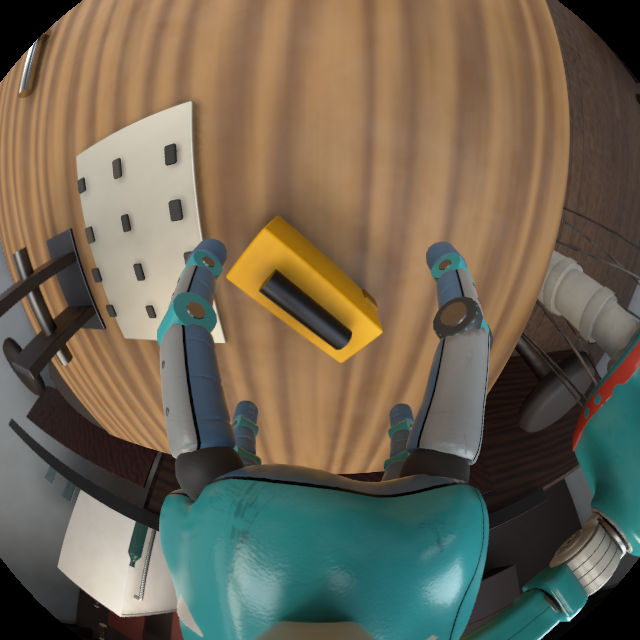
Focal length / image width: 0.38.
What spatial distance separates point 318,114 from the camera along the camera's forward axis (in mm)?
116

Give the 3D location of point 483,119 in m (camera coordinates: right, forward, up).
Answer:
(0.123, 0.104, 0.151)

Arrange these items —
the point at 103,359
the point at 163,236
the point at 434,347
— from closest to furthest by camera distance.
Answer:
the point at 163,236 → the point at 434,347 → the point at 103,359

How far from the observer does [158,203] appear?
0.140 m

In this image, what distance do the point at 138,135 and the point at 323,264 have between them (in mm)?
181

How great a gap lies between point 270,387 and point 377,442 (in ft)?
0.651

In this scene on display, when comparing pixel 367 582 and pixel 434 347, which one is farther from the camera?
pixel 434 347

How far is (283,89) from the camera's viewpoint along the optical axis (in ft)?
0.344

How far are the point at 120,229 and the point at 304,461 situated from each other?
422 millimetres

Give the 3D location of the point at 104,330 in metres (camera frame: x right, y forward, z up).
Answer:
(-0.271, 0.216, -0.013)

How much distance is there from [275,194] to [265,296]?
76 millimetres

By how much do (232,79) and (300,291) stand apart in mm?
160

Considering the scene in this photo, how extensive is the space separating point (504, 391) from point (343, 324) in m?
1.528

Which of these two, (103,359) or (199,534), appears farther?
(103,359)

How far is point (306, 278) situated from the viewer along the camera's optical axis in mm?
135

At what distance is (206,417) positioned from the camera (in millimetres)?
44

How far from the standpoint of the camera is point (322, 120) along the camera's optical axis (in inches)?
4.68

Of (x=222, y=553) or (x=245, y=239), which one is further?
(x=245, y=239)

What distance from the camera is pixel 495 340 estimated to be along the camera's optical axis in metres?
0.220

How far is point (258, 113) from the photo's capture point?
0.375ft

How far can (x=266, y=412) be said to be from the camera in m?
0.284

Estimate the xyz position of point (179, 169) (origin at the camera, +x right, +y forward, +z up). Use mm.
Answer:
(-100, 127, 108)

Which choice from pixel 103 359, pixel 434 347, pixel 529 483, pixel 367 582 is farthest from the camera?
pixel 529 483
